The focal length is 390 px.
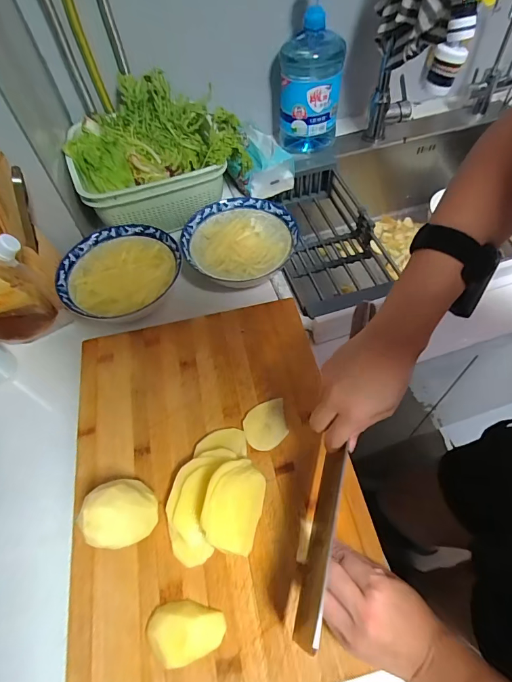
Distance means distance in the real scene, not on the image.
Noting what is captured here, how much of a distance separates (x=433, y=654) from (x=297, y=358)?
1.023 ft

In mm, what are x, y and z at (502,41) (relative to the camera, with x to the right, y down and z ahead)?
(472, -573, 707)

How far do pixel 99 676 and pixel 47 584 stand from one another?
122mm

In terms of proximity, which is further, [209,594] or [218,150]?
[218,150]

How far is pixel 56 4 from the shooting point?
542 millimetres

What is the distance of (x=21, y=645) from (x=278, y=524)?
28.0 cm

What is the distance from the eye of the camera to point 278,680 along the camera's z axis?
0.347 m

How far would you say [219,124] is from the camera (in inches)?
24.23

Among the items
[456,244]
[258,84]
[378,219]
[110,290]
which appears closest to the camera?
[456,244]

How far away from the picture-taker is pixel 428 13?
509mm

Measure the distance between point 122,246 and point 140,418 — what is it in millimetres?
276

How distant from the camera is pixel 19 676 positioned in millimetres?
391

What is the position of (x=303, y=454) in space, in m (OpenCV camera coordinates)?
(0.055, 0.129, 0.449)

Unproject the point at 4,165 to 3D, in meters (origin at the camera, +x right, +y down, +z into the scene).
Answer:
(-0.297, -0.208, 0.455)

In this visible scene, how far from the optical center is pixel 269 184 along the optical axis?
696mm

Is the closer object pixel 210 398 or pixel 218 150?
pixel 210 398

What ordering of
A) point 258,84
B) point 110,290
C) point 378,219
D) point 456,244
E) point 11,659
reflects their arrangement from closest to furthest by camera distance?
1. point 456,244
2. point 11,659
3. point 110,290
4. point 378,219
5. point 258,84

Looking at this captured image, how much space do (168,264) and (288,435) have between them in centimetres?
31.1

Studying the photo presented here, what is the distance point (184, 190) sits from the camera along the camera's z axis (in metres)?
0.589

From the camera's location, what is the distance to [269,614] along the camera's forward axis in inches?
14.68

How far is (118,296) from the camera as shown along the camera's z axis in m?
0.555

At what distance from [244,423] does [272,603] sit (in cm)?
17.7
